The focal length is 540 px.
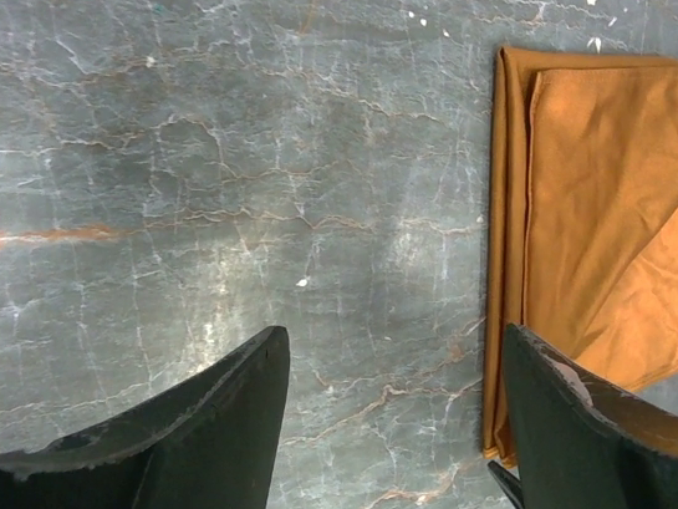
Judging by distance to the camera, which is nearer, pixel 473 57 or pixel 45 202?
pixel 45 202

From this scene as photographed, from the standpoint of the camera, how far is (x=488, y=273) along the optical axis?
0.297 meters

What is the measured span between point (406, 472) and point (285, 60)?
22.6 centimetres

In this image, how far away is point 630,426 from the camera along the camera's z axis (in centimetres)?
7.5

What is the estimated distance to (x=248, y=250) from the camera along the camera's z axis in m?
0.234

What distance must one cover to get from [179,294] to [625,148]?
0.277 metres

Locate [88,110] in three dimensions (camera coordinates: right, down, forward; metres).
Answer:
(-0.086, -0.050, 0.198)

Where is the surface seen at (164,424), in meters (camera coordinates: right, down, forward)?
(-0.027, 0.026, 0.085)

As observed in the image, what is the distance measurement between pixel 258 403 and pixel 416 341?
178 mm

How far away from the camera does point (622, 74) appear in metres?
0.303

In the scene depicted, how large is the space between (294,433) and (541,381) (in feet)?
0.597

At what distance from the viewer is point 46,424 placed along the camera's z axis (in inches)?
8.37

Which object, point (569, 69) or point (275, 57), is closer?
point (275, 57)

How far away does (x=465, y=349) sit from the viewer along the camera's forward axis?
30.3 cm

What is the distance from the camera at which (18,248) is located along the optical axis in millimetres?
197

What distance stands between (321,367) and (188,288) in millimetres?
76

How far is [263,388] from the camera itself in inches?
4.78

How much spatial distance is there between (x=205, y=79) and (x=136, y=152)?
0.038 metres

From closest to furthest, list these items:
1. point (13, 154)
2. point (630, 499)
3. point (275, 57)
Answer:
point (630, 499), point (13, 154), point (275, 57)

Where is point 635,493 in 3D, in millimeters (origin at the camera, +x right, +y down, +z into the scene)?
(37, 30, 61)

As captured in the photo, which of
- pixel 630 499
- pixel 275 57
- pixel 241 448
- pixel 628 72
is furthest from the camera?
pixel 628 72

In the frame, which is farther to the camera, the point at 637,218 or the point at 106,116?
the point at 637,218

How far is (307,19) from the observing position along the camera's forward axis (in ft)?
0.737
